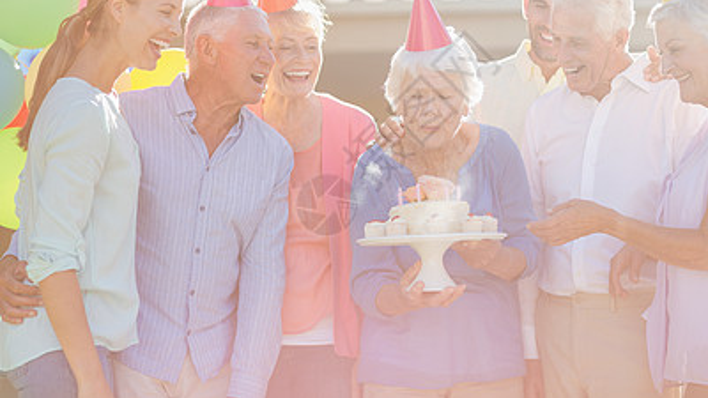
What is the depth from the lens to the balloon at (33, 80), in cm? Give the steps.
Edge pixels: (42, 50), (26, 103)
True size across the line of sight ≈ 23.6 cm
Size in pixels = √((42 − 26)² + (103 − 50)²) = 55 px
Focal length ≈ 1030 px
Distance = focal length × true size ÷ size in pixels = 1030 × 23.6 ÷ 55 = 442.0 cm
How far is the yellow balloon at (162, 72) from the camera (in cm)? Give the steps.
Edge pixels: (129, 89), (184, 53)
True size across the line of sight ≈ 29.0 cm
Size in pixels = √((184 − 129)² + (89 − 53)²) = 66 px
Distance = focal length × true size ÷ size in pixels = 1030 × 29.0 ÷ 66 = 452.6 cm
